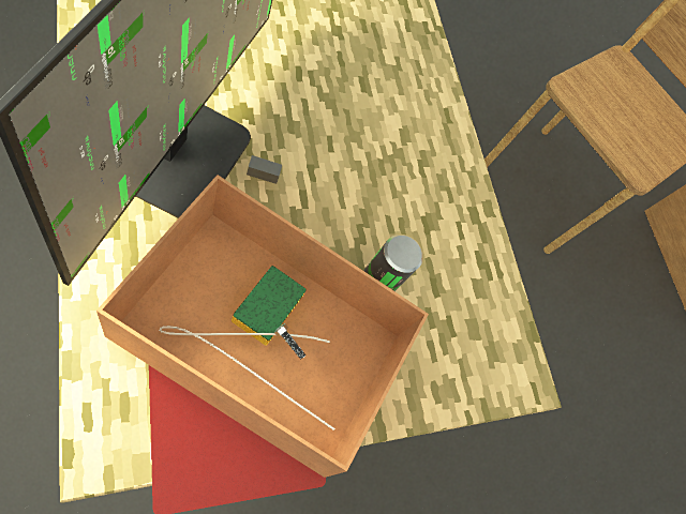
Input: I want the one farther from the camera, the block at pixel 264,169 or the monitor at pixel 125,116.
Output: Comparing the monitor at pixel 125,116 and the block at pixel 264,169, the more distant object is the block.
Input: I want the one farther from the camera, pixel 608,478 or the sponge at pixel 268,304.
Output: Comparing the sponge at pixel 268,304 and pixel 608,478, the more distant object is pixel 608,478.
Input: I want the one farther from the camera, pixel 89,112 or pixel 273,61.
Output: Comparing pixel 273,61 and pixel 89,112, the more distant object is pixel 273,61.
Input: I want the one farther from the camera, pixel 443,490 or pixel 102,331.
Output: Comparing pixel 102,331 and pixel 443,490, the more distant object is pixel 443,490.
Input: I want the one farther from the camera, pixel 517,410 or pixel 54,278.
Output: Comparing pixel 54,278 and pixel 517,410, the more distant object is pixel 54,278.
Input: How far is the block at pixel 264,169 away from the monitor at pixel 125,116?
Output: The monitor at pixel 125,116 lies at a distance from the block at pixel 264,169 of about 337 millimeters.
